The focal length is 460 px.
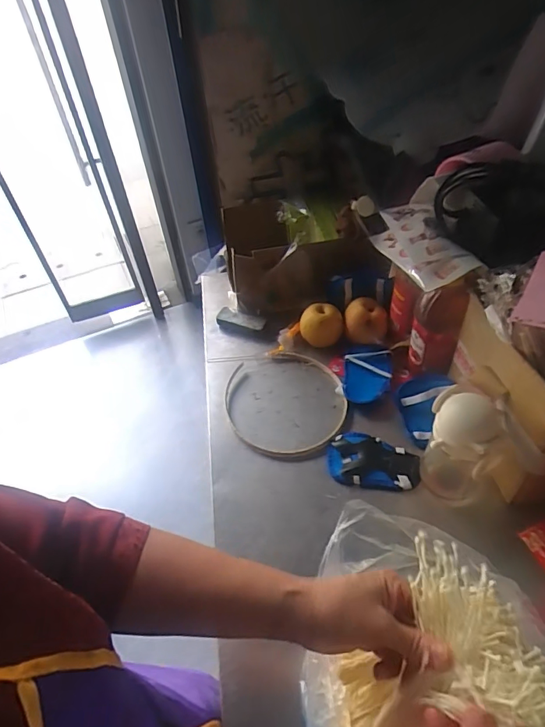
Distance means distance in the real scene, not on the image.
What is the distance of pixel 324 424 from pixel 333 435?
28 mm

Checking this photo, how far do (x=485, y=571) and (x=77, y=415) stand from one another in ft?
7.317

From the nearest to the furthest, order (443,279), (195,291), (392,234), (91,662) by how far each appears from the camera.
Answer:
1. (91,662)
2. (443,279)
3. (392,234)
4. (195,291)

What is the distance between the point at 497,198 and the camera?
60.6 centimetres

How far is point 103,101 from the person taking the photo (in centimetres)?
201.8

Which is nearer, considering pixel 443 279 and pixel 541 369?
pixel 541 369

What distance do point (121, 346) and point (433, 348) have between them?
2.020 m

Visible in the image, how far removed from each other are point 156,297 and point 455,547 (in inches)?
66.03

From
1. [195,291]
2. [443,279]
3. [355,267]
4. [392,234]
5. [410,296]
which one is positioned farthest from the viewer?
[195,291]

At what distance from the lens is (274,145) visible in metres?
0.919

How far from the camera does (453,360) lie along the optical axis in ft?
2.120

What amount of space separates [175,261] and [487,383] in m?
1.828

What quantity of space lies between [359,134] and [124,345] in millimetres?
1890

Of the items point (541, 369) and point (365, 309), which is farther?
point (365, 309)

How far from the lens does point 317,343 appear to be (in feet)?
2.608

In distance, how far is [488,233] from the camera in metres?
0.544

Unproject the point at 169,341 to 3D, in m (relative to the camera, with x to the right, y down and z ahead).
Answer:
(-0.488, -0.104, 2.177)

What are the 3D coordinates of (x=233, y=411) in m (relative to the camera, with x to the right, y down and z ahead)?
(-0.061, 0.075, 0.714)

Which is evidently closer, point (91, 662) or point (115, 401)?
point (91, 662)

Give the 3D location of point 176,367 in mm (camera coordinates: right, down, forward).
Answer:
(-452, 18, 2162)

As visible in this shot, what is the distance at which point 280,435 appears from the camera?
68.4 centimetres

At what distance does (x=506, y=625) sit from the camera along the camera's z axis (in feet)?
1.780

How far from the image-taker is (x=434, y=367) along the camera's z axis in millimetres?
680
